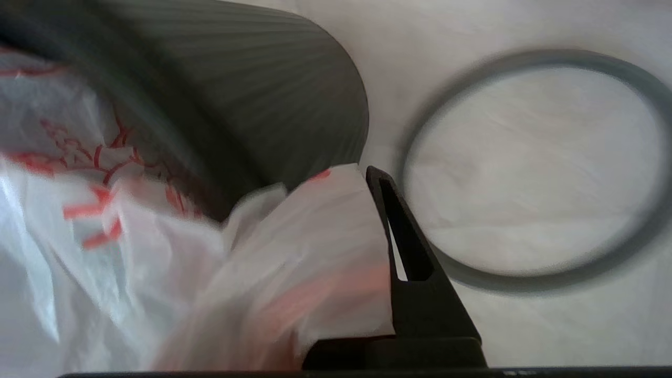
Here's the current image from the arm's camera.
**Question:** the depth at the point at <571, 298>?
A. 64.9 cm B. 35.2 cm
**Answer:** B.

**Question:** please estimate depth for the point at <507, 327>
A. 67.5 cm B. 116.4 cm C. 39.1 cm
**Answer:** C.

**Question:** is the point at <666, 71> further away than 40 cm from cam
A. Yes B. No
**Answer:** B.

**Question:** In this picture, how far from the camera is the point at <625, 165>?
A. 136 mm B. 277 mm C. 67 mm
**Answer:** B.

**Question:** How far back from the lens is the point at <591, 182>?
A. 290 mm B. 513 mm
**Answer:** A.

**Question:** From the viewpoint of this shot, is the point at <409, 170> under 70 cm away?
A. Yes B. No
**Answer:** A.

